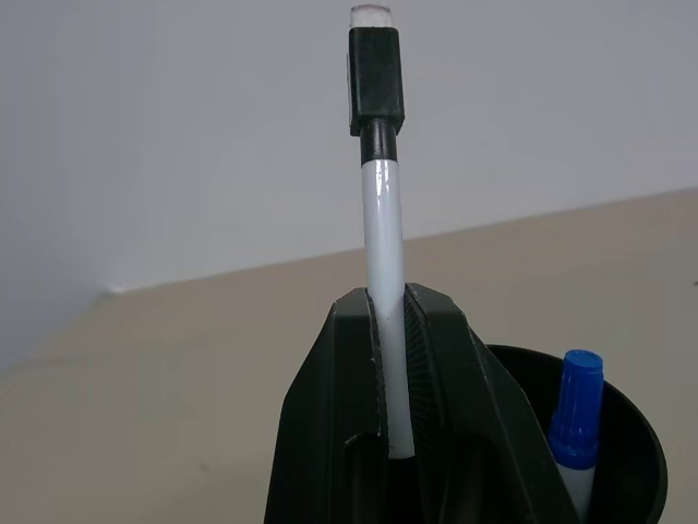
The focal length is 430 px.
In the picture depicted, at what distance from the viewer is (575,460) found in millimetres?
130

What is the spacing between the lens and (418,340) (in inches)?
2.97

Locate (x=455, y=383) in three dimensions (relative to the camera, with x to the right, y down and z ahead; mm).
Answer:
(15, 17, 63)

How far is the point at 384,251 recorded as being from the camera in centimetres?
9.8

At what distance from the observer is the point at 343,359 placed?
0.067 metres

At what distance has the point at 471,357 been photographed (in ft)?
0.220

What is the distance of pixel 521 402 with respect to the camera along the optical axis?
0.063 metres

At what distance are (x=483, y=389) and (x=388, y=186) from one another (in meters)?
0.055

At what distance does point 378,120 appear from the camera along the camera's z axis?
10.8 cm

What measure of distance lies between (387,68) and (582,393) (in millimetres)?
107

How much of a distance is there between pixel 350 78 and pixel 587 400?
0.114 meters

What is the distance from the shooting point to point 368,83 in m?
0.109

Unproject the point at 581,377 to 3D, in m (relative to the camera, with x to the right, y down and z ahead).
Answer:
(0.067, 0.033, 0.124)
